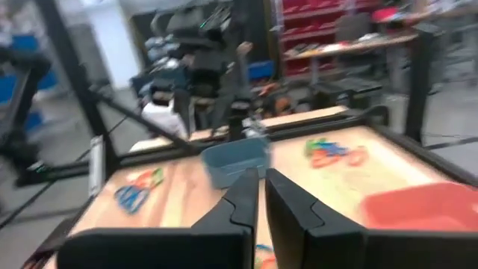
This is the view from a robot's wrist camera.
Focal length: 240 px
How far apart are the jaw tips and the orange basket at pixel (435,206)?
about 37.8 cm
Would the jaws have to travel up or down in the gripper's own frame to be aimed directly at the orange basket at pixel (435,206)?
down
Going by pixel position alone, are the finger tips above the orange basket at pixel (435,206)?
yes
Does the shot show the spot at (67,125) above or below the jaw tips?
above
